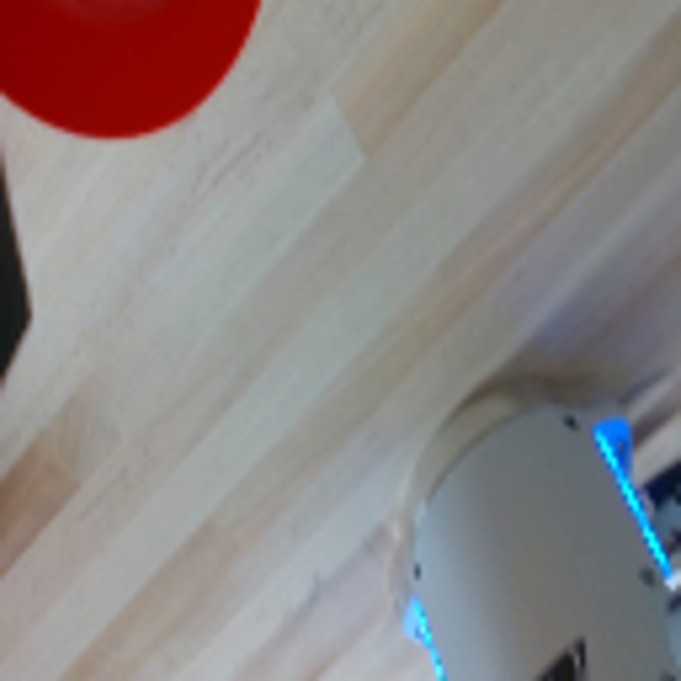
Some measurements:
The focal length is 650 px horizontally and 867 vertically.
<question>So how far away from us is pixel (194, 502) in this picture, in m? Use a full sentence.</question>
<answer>The range from the camera to pixel (194, 502) is 0.402 m.</answer>
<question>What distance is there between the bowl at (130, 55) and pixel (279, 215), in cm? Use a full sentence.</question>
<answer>The Euclidean distance from the bowl at (130, 55) to pixel (279, 215) measures 9.3 cm.</answer>
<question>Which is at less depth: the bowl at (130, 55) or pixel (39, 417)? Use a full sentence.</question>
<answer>Of the bowl at (130, 55) and pixel (39, 417), nearest the camera position is the bowl at (130, 55).</answer>
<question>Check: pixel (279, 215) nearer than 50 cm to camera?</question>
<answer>yes</answer>
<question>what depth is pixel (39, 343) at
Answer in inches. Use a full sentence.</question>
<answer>Seen from the camera, pixel (39, 343) lies at a depth of 12.7 in.</answer>
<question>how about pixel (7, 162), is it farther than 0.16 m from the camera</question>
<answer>yes</answer>
